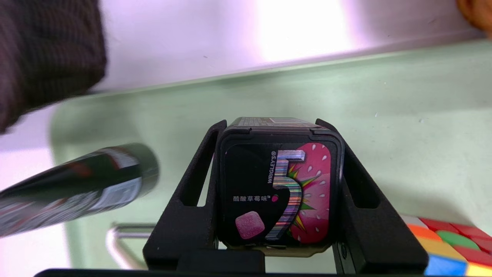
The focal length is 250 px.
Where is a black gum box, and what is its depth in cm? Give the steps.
Location: (279, 154)
Opposite edges: (217, 180), (338, 192)
Apparent size = √((338 − 217)² + (192 − 180)²) = 122 px
Actual size ≈ 4.4 cm
Distance = focal length × actual size ÷ apparent size = 250 × 4.4 ÷ 122 = 9.0 cm
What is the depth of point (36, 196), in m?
0.114
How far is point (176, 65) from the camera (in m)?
0.207
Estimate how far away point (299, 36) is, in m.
0.182
